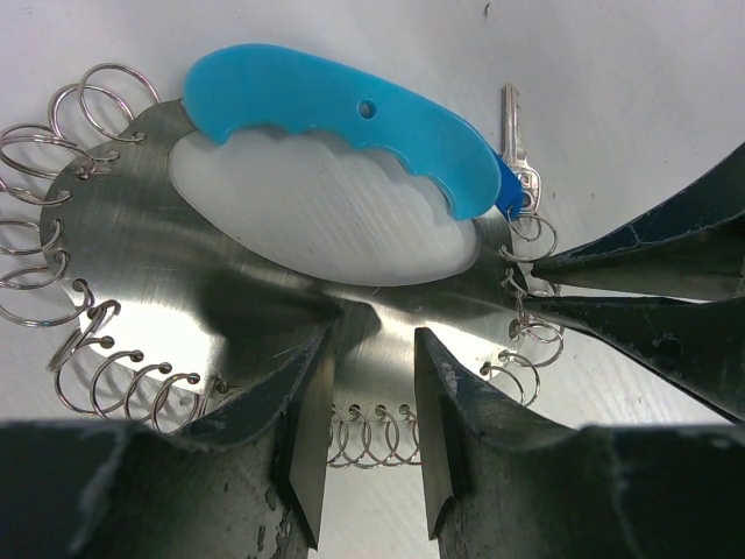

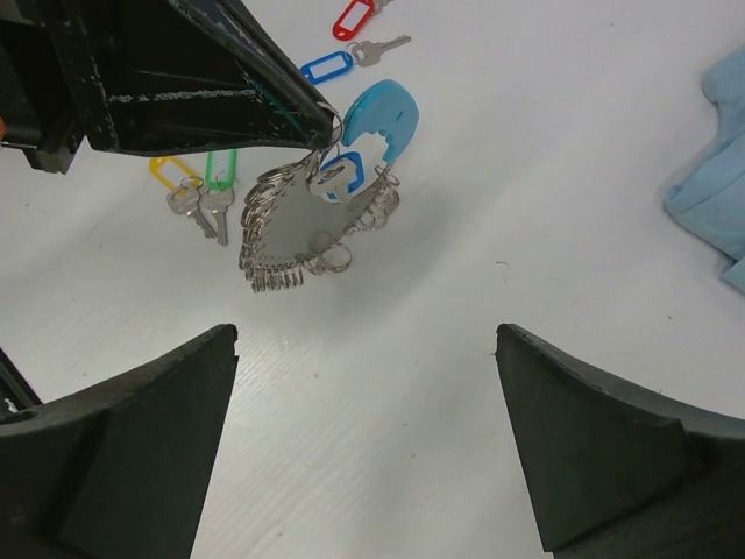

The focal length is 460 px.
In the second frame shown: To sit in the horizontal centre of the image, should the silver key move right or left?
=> Right.
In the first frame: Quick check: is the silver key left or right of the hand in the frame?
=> Right.
